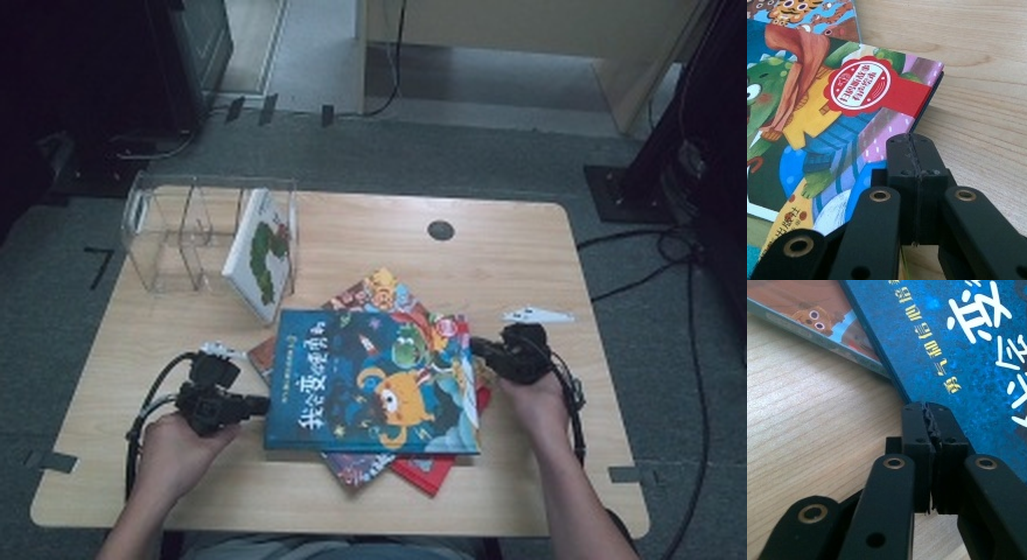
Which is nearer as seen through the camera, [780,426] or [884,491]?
[884,491]

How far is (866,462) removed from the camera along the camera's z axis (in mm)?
124

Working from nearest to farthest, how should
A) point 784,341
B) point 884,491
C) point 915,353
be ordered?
point 884,491 → point 915,353 → point 784,341

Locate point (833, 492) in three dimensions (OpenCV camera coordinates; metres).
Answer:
(-0.024, 0.033, 0.117)

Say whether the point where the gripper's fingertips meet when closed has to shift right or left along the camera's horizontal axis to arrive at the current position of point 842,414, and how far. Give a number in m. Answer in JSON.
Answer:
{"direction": "left", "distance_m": 0.037}

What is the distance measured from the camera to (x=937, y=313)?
0.108 meters

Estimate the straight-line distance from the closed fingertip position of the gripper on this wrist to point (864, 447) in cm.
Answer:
3.0

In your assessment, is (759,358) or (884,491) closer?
(884,491)

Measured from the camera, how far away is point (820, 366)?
0.126m

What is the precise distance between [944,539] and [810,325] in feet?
0.396

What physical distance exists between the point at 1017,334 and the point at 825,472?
0.114 metres

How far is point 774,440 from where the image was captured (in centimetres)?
11.4

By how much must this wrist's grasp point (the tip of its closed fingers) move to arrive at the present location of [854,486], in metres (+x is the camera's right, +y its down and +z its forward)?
(-0.030, 0.025, 0.008)

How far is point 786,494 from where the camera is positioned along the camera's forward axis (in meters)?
0.111

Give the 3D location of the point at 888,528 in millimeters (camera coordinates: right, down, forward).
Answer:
(0, 22, 51)

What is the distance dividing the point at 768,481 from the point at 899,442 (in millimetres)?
61

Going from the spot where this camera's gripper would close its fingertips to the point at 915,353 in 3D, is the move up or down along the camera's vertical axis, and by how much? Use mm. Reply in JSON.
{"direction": "up", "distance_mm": 34}

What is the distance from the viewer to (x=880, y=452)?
0.127 metres

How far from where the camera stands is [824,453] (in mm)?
119

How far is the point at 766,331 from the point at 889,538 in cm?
11.2

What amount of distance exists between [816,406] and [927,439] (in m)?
0.064

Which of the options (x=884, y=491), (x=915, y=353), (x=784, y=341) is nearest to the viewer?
(x=884, y=491)

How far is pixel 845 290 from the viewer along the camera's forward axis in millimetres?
110

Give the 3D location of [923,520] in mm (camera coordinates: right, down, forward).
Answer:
(19, 51, 127)

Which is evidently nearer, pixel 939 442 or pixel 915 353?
pixel 939 442

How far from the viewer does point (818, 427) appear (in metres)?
0.120

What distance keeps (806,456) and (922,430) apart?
60 millimetres
